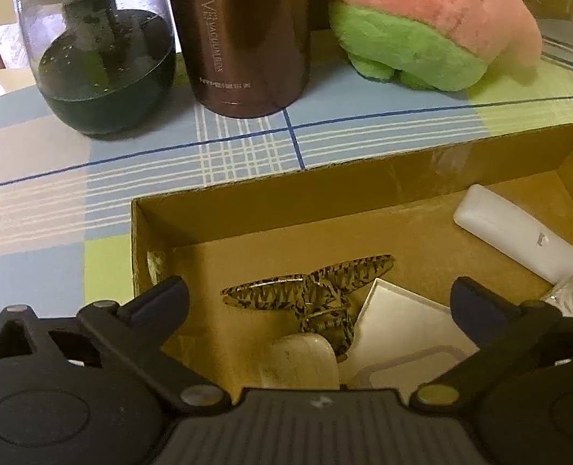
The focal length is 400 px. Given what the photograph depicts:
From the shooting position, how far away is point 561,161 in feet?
0.932

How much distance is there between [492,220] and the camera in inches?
10.17

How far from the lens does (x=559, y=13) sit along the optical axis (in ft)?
1.057

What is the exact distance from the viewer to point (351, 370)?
0.745 ft

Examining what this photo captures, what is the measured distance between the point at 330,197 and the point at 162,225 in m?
0.107

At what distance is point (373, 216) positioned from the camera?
0.916 feet

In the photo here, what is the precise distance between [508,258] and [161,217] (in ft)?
0.784

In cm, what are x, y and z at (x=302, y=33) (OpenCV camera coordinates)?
(1.0, -15.6, 28.9)

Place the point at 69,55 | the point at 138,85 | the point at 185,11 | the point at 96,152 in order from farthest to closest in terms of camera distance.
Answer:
the point at 96,152
the point at 138,85
the point at 185,11
the point at 69,55

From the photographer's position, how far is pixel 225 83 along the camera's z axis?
29.7 cm

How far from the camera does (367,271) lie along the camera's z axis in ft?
0.846

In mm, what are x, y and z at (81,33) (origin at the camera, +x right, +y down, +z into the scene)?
(-143, -128, 223)

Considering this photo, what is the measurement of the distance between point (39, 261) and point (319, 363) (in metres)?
0.218

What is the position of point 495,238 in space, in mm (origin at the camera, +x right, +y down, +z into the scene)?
(147, 7, 258)

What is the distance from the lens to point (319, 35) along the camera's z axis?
38.1 centimetres

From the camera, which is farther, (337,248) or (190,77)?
(190,77)

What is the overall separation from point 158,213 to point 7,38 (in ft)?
3.672

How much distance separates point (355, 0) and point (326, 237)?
18.6 centimetres

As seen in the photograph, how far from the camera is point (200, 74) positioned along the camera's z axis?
0.301 m

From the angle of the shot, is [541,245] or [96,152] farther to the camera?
[96,152]

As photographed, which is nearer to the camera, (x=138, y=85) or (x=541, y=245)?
(x=541, y=245)

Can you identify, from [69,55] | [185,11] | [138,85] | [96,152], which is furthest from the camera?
[96,152]

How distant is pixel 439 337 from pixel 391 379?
0.178 feet
